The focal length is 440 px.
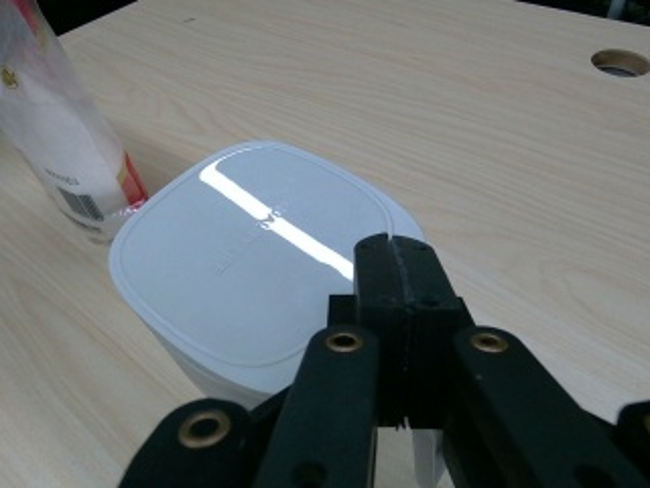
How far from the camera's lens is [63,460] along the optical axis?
0.695ft

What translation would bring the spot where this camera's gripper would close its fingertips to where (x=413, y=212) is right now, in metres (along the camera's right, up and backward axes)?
(0.043, 0.027, -0.177)

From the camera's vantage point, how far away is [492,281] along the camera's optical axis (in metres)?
0.248

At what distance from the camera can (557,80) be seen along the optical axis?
369mm

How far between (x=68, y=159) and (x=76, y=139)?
0.49 inches

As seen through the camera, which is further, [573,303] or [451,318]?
[573,303]

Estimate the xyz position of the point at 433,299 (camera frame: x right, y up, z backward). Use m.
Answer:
(0.020, -0.010, -0.080)

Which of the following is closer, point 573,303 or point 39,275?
point 573,303

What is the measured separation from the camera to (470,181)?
0.301m

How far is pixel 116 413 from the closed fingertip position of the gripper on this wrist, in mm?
180

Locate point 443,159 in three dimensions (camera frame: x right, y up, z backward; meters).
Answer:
(0.087, 0.062, -0.319)

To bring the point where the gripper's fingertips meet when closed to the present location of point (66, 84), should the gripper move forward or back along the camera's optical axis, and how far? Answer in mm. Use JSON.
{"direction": "forward", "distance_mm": 105}

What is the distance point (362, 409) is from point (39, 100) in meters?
0.228

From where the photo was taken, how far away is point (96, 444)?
0.704ft

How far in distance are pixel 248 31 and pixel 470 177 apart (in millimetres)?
317

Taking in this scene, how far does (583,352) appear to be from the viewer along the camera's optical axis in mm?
215

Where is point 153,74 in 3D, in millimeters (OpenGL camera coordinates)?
(-168, 167, -443)

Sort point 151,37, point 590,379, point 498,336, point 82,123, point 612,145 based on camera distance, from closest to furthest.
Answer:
point 498,336 < point 590,379 < point 82,123 < point 612,145 < point 151,37

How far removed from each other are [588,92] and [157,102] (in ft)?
1.230

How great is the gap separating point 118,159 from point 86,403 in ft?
0.423

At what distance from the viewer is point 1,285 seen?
28.6 centimetres

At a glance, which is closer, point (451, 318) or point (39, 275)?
point (451, 318)

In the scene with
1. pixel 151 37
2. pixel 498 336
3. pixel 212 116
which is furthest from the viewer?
pixel 151 37

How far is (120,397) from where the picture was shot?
228 millimetres

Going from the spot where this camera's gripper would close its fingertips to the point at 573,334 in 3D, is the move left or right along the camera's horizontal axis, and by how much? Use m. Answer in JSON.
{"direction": "right", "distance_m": 0.114}

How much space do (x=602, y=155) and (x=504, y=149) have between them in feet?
0.224

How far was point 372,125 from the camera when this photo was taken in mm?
353
